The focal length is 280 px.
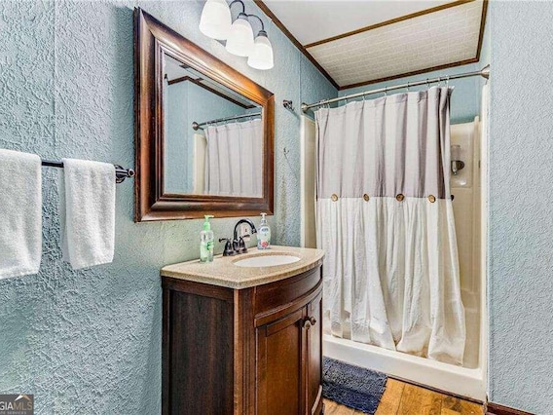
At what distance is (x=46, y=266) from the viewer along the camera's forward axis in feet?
2.71

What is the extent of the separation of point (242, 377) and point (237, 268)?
0.39 m

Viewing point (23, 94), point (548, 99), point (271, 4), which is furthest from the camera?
point (271, 4)

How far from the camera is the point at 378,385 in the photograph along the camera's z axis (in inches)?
67.4

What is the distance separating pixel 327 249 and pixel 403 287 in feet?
1.98

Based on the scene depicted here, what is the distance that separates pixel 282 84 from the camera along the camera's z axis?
1.96 meters

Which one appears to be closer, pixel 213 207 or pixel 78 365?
pixel 78 365

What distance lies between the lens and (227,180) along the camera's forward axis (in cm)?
155

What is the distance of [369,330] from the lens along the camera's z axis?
79.5 inches

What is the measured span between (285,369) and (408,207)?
1356 mm

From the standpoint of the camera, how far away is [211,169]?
1.45m

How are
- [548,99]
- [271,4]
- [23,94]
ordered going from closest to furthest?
[23,94] → [548,99] → [271,4]

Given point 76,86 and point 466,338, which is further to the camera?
point 466,338

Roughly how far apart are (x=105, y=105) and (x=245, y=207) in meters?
0.86

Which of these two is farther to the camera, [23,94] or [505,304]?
[505,304]

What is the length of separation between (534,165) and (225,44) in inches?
65.5

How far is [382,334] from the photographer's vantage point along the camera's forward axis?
6.44 ft

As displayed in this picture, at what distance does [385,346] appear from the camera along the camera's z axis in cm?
196

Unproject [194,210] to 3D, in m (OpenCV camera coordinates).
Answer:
(-0.38, 0.02, 1.31)

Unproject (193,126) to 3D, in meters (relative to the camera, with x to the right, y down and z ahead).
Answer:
(-0.39, -0.39, 1.34)

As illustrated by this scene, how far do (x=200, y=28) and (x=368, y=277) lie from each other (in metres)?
1.84

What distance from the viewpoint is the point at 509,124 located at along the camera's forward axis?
134 cm

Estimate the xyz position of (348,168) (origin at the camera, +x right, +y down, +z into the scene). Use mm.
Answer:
(553, -304, 2127)
